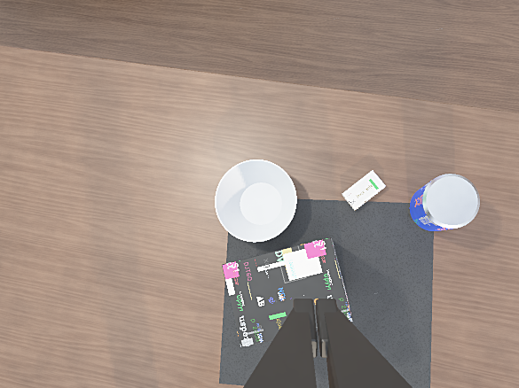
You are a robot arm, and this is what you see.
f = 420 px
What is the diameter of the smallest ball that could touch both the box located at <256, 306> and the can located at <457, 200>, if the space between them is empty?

roughly 13.0 cm

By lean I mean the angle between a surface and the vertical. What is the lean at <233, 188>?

roughly 31 degrees

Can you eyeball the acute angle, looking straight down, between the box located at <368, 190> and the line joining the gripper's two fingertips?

roughly 38 degrees

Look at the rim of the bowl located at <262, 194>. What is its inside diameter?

roughly 12.6 cm

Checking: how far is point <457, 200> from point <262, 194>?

roughly 30.2 cm

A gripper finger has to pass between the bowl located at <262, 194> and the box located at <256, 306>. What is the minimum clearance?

roughly 2.3 cm

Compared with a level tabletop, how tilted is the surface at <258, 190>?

roughly 0 degrees

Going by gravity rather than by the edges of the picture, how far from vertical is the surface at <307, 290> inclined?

roughly 90 degrees

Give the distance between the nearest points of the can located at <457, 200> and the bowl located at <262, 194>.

roughly 17.6 cm

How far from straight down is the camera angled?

roughly 13 degrees

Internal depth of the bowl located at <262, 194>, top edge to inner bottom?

roughly 4.8 cm

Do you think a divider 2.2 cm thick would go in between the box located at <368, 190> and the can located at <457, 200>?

yes

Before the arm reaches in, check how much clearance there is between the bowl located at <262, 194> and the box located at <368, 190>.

roughly 7.9 cm

